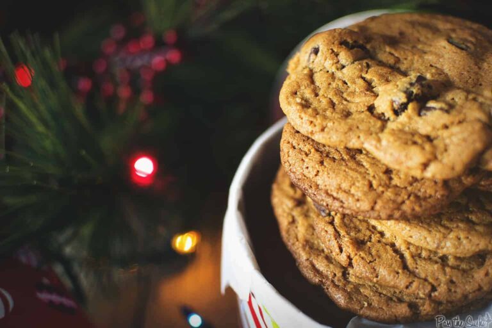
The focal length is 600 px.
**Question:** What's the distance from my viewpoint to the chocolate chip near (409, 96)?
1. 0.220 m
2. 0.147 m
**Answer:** 1

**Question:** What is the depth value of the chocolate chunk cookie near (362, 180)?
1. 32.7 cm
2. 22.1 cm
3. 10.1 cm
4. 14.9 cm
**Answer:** 2

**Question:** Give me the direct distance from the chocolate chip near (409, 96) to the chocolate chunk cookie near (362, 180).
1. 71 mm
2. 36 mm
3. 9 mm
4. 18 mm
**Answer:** 2

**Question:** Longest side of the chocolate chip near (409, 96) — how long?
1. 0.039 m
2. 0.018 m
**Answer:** 2

